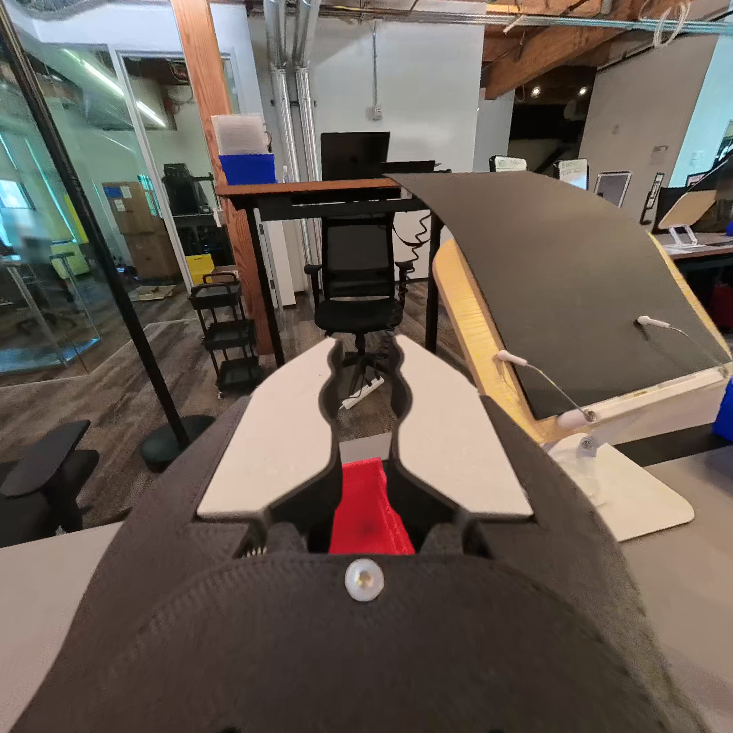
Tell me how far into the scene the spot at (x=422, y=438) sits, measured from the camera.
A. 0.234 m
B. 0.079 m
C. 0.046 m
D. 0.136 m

B. 0.079 m

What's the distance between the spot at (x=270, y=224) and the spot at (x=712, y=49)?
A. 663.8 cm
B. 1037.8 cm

A. 663.8 cm

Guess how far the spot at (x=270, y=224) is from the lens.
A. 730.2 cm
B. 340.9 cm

B. 340.9 cm

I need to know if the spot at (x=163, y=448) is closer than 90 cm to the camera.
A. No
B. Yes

A. No

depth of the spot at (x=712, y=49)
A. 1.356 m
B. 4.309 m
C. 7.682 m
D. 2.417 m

B. 4.309 m

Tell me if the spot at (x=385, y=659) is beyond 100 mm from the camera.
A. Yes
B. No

B. No

